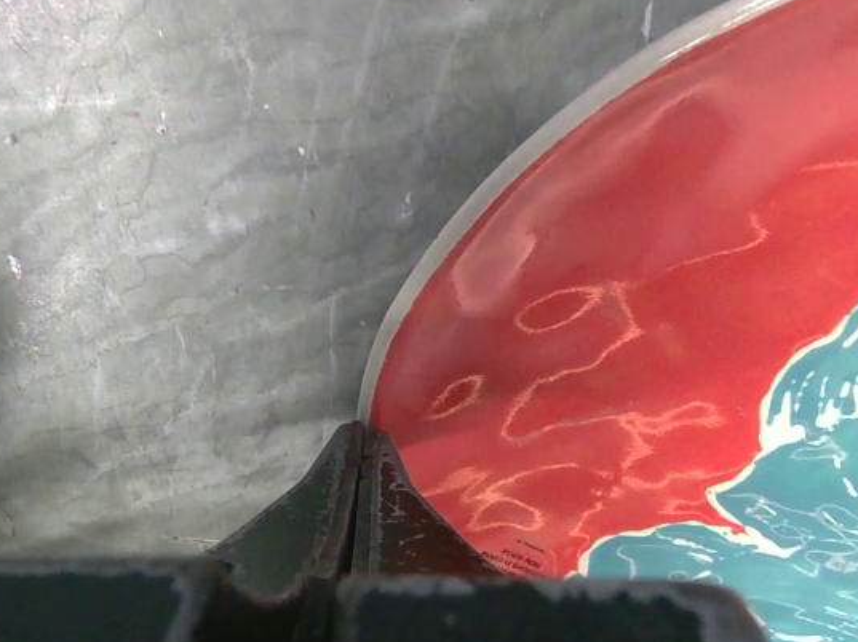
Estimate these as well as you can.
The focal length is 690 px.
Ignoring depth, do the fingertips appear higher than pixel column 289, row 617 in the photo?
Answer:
Yes.
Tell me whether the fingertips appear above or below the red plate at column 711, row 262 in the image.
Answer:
Below.
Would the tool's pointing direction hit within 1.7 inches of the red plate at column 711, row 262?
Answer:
No.
